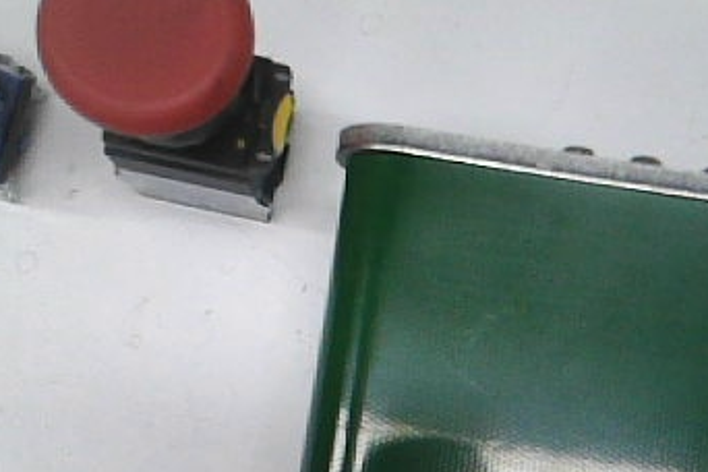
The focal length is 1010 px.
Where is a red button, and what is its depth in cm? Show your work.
Location: (143, 30)
Edge pixels: (38, 34), (253, 34)
Size in pixels = 253 - 38 = 215 px
Physical size ≈ 3.8 cm
Depth = focal length * physical size / size in pixels = 1010 * 3.8 / 215 = 17.9 cm
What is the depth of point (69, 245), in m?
0.254
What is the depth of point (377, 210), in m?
0.190
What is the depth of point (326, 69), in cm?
26.3
